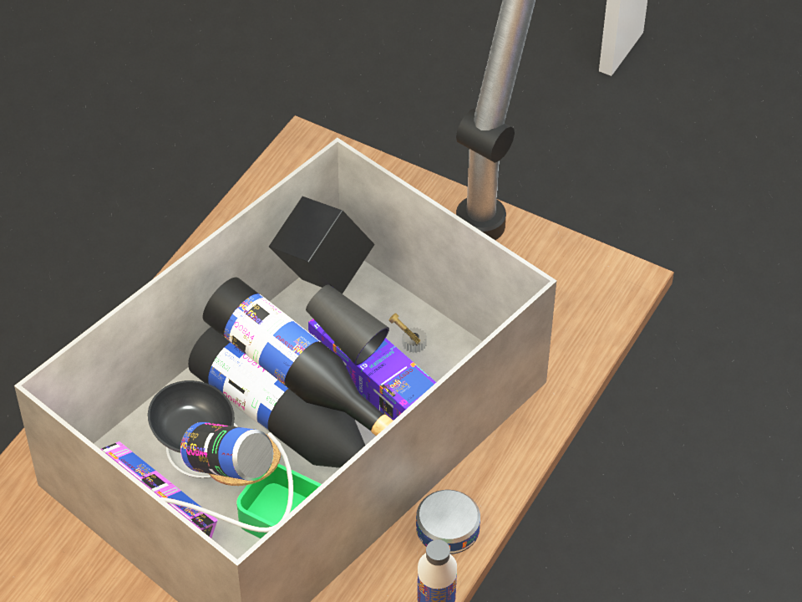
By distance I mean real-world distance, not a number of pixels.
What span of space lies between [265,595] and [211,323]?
413 millimetres

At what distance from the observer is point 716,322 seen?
3.767 m

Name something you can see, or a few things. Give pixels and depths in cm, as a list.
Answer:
- box (322, 244): 264.3 cm
- bottle (288, 352): 257.4 cm

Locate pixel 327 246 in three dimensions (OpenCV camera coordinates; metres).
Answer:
(-0.101, -0.075, 2.650)

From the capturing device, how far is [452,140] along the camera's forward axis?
4085 mm

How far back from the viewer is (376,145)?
407.4 cm

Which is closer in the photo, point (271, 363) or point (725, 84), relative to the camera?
point (271, 363)

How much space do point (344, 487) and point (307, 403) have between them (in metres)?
0.228

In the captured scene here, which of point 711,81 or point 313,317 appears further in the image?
point 711,81

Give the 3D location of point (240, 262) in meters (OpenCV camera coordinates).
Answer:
(-0.225, -0.053, 2.722)

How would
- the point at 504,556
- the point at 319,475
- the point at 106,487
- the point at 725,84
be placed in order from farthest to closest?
1. the point at 725,84
2. the point at 504,556
3. the point at 319,475
4. the point at 106,487

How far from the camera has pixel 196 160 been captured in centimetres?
404.3

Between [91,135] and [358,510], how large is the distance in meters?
1.820

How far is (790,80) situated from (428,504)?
1968 mm

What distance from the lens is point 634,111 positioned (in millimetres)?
4143

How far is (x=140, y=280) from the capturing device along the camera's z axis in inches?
150.72

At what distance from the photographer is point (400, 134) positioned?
4095 millimetres

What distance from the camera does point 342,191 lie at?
2823mm
